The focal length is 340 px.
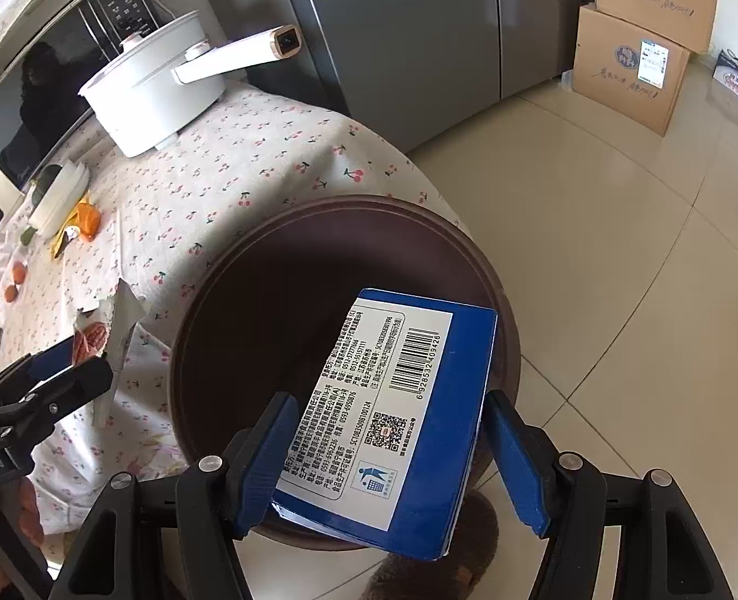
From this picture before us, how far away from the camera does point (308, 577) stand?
1.209ft

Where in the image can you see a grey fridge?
(416,10)

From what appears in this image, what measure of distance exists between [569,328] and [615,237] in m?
0.227

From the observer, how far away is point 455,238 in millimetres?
225

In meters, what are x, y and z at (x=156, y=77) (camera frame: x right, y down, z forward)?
(-0.309, -0.318, 0.326)

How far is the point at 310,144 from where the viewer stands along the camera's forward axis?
27.8 cm

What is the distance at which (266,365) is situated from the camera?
1.131ft

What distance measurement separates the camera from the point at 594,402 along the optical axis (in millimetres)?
391

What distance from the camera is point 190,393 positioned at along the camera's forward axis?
236mm

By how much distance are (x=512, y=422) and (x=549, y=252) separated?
1.699 feet

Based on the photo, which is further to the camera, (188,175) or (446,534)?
(188,175)

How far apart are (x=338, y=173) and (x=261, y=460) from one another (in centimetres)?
27.0

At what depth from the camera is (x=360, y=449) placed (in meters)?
0.095

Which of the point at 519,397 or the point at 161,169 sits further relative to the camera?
the point at 519,397

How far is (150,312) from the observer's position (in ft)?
0.794

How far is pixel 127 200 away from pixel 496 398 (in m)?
0.482

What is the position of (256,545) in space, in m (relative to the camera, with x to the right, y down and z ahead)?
(-0.186, 0.385, 0.404)

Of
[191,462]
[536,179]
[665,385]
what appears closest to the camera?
[191,462]
